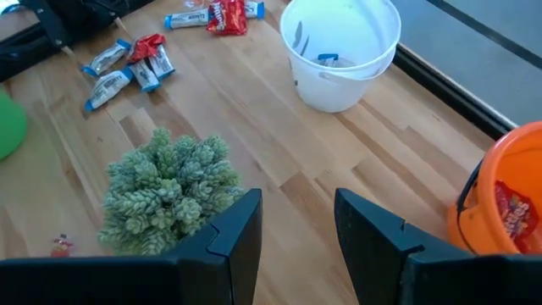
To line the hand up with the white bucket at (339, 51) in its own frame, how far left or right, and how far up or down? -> Right: 0.088 meters; up: 0.054 meters.
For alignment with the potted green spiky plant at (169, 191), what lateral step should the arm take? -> Left: 0.105 meters.
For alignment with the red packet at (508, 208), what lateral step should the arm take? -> Right: 0.258 meters.
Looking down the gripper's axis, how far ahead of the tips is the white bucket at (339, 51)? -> 0.372 meters.
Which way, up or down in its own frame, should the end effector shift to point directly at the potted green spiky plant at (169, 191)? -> Down.
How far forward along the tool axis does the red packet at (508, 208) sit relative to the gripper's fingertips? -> 0.177 meters.
